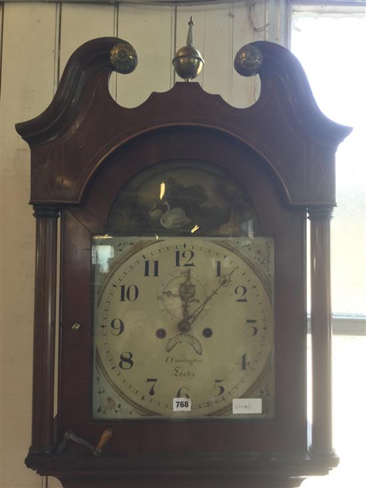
Q: So how long's the curved wooden cornice at (178, 106)?
A: 23.0 inches
Q: Looking at this picture, how long is the reeded column at (43, 328)?
A: 17.2 inches
Q: Estimate the real-world distance between the reeded column at (43, 328) and the painted clock dial at (180, 323).
A: 9.5 inches
Q: The curved wooden cornice at (178, 106) — depth?
A: 40.9 inches
